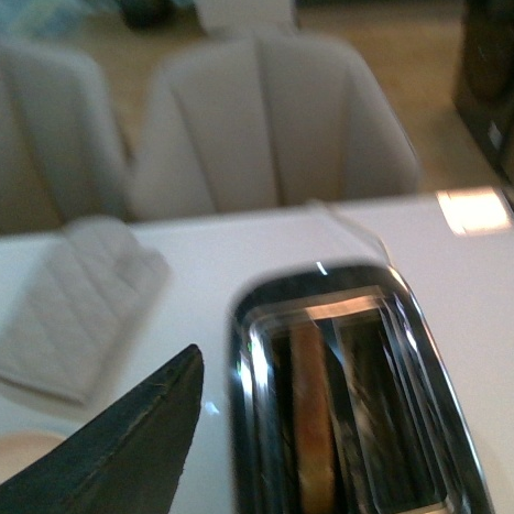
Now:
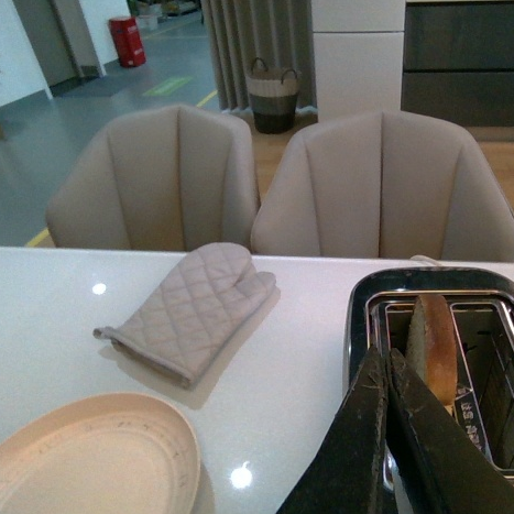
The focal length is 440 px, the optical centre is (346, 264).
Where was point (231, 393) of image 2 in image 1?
hidden
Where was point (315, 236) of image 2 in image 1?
[203, 185]
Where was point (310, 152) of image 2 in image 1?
[181, 94]
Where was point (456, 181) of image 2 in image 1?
[347, 109]
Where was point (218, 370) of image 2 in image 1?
[115, 376]
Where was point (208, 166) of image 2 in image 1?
[58, 119]
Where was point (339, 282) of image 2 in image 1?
[233, 251]
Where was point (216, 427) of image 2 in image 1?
hidden
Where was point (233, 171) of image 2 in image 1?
[91, 124]
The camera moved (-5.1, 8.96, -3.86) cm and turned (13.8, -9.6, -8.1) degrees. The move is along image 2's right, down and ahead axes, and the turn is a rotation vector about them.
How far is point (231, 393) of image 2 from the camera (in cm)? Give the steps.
In image 1: hidden, so can't triangulate
Depth by eye ~ 52.2 cm
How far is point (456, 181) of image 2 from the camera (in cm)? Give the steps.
In image 1: (347, 109)
Lens distortion: small
With the camera's turn undone = (347, 109) rotated by (-13.8, 9.6, 8.1) degrees = (433, 226)
Disparity in y = 226 - 181 = 45 px
Pixels from centre = 226 - 264 = -38 px
Depth = (focal length * move down - pixels from centre * move ahead) / disparity = (440 * 8.96 - (-38) * (-3.86)) / 45 = (3942.4 - 146.68) / 45 = 3795.72 / 45 = 84.3 cm
